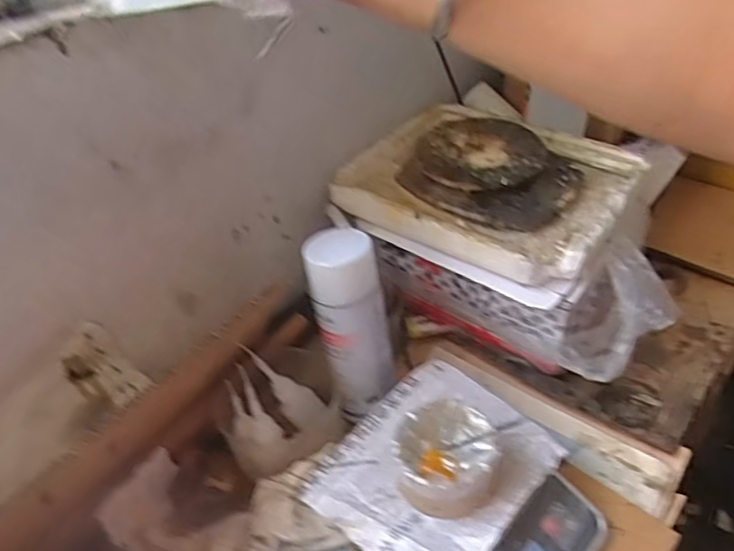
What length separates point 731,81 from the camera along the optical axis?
28.9 centimetres

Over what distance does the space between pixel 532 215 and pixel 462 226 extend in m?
0.071

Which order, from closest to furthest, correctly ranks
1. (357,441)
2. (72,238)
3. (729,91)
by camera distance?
(729,91) < (72,238) < (357,441)

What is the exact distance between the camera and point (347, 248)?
0.554 m

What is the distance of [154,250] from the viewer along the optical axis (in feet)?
1.831

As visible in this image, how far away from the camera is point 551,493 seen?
534 mm

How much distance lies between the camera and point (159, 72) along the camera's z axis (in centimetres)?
50.3

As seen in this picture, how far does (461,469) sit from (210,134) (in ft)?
1.193

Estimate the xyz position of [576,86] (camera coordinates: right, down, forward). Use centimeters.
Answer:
(10.9, -9.7, 31.5)

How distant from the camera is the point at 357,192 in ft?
2.177

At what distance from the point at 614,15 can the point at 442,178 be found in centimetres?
34.3

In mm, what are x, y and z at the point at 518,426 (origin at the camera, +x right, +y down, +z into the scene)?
(138, 137, 561)

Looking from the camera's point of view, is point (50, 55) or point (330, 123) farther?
point (330, 123)

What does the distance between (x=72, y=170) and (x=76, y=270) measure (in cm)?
8.0

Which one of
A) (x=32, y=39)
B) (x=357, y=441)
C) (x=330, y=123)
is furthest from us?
(x=330, y=123)

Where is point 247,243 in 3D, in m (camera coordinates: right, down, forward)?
(-0.122, -0.033, 0.645)

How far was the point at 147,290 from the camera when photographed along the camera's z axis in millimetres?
566

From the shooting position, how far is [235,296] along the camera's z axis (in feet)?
2.128

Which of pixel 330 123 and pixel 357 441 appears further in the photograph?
pixel 330 123

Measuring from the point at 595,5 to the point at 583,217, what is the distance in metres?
0.361

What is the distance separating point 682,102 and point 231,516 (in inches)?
19.21

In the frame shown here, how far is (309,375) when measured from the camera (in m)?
0.629

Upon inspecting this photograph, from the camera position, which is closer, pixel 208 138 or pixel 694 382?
pixel 208 138
